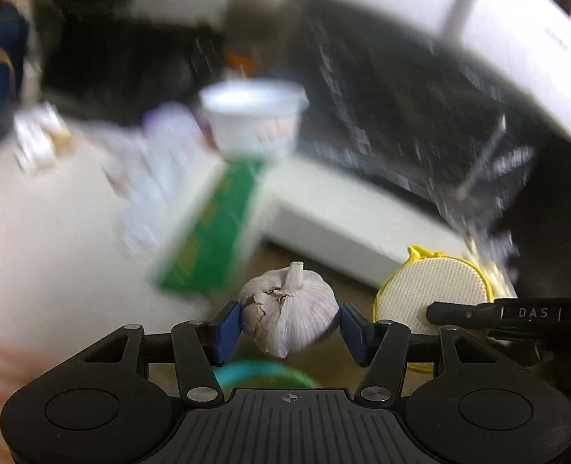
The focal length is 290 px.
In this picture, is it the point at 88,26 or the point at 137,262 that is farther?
the point at 88,26

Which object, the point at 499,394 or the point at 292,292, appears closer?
the point at 499,394

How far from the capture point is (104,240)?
20.4 cm

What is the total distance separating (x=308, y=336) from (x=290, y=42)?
1.383 ft

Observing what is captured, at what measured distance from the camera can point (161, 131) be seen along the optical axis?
257 millimetres

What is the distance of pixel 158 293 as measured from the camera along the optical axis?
0.19 m

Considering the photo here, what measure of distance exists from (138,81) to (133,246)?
0.802 ft

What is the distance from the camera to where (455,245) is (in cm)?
43.0

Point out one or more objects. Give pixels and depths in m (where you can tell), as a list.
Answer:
- counter (51, 229): 0.188 m
- teal-rimmed bin (260, 373)
- garlic (290, 312): 0.135 m

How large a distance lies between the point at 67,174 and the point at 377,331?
320 millimetres

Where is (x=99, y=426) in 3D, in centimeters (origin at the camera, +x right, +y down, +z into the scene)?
(-3.8, 3.9, 4.1)

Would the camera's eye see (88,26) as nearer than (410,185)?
Yes

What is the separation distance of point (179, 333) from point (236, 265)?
0.14 m

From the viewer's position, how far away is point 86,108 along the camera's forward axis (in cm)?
31.7

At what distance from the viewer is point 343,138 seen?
0.43m

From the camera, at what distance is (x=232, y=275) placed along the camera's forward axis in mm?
225

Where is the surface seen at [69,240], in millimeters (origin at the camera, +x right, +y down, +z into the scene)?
(-173, 6, 189)

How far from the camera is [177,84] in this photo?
14.20 inches
